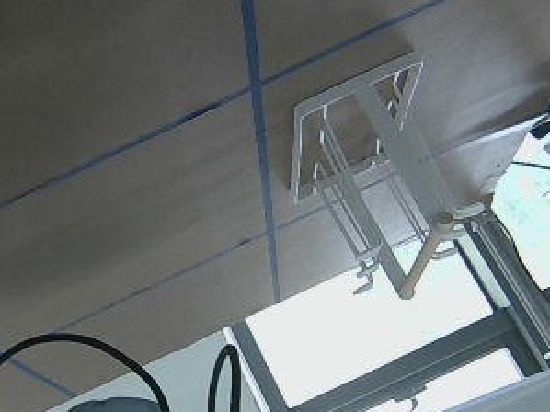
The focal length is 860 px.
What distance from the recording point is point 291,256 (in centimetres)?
129.9

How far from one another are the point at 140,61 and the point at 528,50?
52.6cm

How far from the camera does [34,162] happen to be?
0.703 meters

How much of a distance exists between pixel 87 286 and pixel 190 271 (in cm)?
17.0

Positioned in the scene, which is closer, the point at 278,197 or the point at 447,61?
the point at 447,61

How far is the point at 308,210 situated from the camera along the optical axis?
114.5cm

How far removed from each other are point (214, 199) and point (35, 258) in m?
0.211

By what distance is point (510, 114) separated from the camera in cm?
118.8

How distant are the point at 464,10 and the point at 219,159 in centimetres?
26.6

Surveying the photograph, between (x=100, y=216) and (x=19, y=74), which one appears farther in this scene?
(x=100, y=216)

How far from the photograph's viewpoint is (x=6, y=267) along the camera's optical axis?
85.9 cm

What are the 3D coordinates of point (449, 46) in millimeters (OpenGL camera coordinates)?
(171, 157, -899)

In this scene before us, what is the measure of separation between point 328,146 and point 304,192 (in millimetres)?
107

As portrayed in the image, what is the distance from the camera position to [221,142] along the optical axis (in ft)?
2.770

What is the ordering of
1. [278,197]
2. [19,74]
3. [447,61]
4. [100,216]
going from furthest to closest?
[278,197] → [447,61] → [100,216] → [19,74]

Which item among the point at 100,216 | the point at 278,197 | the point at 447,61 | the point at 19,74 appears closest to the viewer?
the point at 19,74

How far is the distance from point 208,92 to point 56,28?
0.197 metres

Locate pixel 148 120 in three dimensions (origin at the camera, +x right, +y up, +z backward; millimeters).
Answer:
(-109, 74, -735)

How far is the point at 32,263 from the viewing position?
879mm

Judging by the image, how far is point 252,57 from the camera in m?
0.732

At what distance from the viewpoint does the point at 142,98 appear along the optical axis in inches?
27.57

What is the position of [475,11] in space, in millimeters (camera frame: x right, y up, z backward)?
(186, 182, -859)
